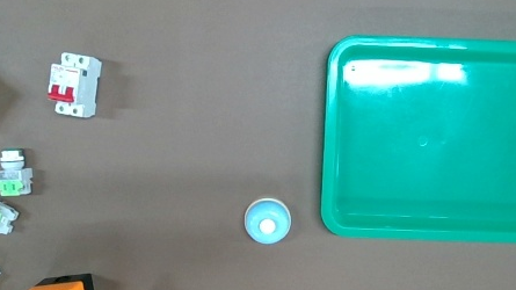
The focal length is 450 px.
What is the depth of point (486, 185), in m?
0.616
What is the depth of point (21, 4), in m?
0.597
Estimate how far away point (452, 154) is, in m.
0.612
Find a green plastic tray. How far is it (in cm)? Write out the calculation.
Location: (450, 145)
Edge pixels: (449, 239), (457, 40)
Span in the image = sqrt((457 - 449)^2 + (239 - 40)^2) = 199 px
Physical span ≈ 26.1 cm
Distance = focal length * physical span / span in the image = 450 * 26.1 / 199 = 59.0 cm
